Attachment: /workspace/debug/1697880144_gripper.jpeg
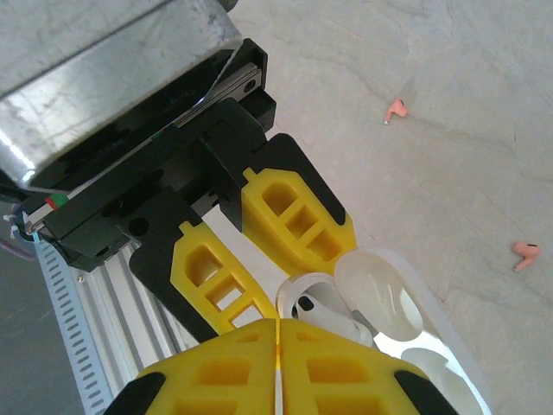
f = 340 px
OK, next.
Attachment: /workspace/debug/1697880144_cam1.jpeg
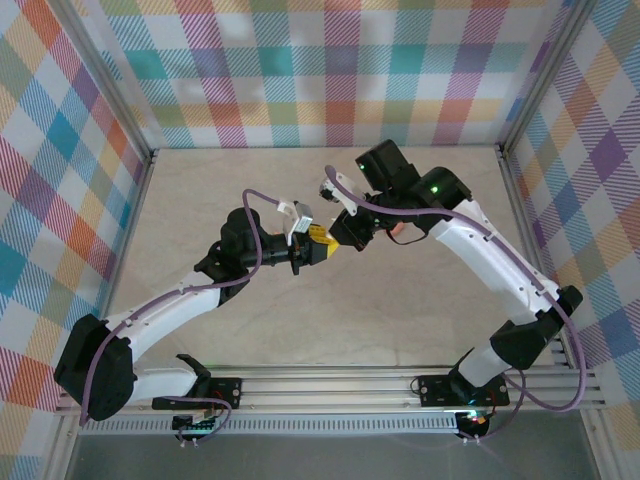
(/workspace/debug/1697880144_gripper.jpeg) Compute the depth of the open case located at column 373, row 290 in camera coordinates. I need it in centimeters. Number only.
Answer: 10.1
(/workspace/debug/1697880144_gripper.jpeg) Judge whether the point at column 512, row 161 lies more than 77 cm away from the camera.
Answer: No
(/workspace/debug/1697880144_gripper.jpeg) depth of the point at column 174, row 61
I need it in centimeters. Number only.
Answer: 7.1
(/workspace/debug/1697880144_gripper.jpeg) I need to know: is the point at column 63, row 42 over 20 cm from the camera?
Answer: No
